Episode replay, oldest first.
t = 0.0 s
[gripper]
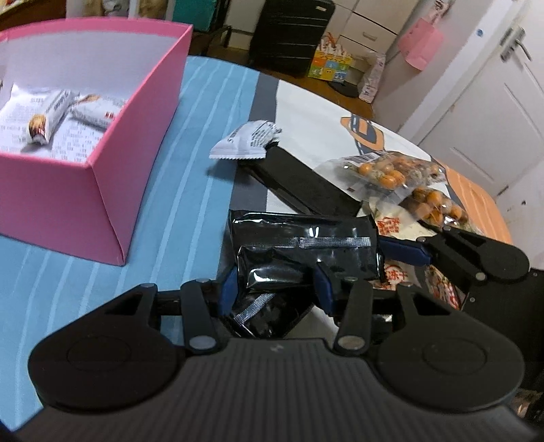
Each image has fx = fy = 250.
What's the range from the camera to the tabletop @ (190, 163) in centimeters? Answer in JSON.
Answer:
{"result_cm": 23.5}
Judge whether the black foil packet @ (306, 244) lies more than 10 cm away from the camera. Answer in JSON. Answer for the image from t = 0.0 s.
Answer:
{"result": true}
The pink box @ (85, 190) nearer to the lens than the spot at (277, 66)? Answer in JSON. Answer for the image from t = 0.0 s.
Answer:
{"result": true}
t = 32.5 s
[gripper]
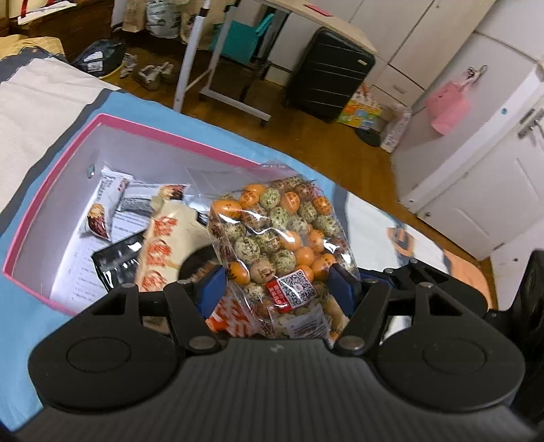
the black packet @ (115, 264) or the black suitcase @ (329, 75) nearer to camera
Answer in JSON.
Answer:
{"result": "black packet"}
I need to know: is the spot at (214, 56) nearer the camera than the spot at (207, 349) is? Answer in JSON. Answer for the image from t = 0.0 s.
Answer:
{"result": false}
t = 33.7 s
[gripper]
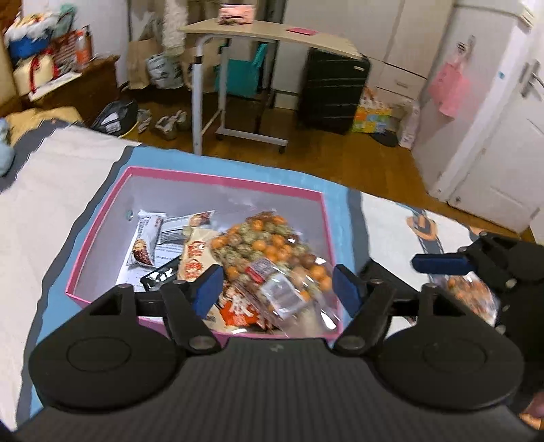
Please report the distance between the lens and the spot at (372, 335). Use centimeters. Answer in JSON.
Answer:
{"result_cm": 6.2}
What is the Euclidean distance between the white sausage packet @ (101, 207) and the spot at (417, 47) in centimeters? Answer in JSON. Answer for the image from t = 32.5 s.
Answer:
{"result_cm": 177.3}
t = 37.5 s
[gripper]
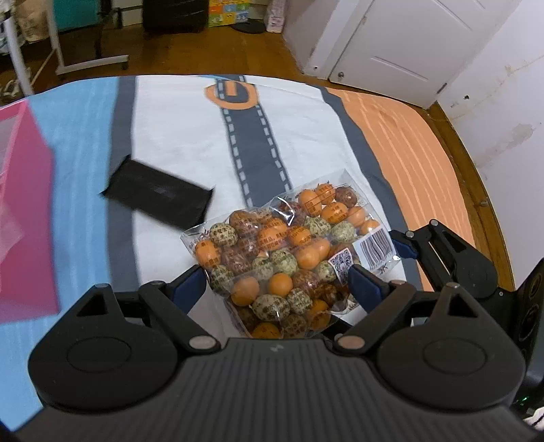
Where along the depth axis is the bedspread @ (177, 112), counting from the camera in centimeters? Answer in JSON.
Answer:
{"result_cm": 31.4}
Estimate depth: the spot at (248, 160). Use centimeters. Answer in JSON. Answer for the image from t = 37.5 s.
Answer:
{"result_cm": 31.2}
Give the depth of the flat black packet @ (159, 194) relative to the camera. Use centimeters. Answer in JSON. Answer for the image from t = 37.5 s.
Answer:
{"result_cm": 24.7}
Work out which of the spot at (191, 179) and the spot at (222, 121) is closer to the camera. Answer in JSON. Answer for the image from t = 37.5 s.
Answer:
{"result": "spot at (191, 179)"}
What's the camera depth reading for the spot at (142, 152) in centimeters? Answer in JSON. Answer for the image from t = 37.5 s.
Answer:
{"result_cm": 27.5}
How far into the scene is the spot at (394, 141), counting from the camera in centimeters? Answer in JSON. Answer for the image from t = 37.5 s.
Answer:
{"result_cm": 40.0}
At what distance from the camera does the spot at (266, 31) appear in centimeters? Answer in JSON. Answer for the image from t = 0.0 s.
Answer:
{"result_cm": 113.1}
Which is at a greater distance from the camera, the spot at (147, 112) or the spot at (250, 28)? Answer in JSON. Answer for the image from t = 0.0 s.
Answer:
{"result": "spot at (250, 28)"}
